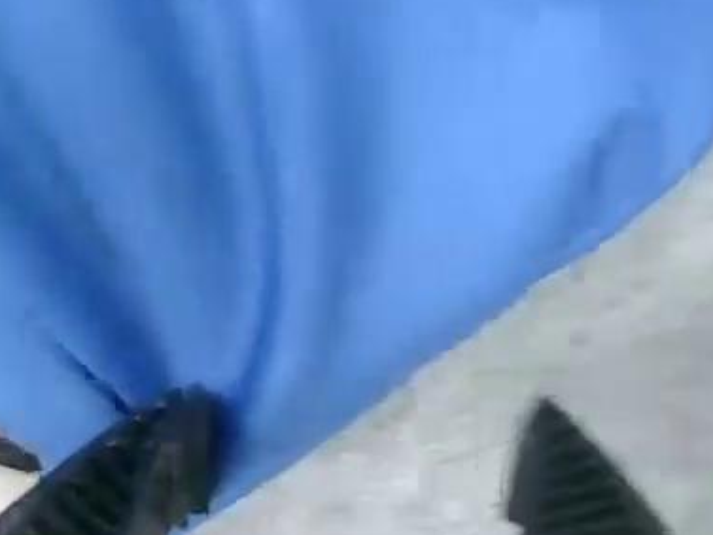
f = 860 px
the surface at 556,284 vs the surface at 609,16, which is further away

Probably the surface at 556,284.

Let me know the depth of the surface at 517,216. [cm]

Looks like 14.7 cm.

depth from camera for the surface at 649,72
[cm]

14.0 cm.

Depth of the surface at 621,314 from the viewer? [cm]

Around 17.8 cm.

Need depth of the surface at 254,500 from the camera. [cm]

Looks like 22.9 cm.

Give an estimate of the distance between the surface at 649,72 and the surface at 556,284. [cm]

About 4.9 cm.

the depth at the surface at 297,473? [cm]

The surface at 297,473 sits about 22.0 cm away.

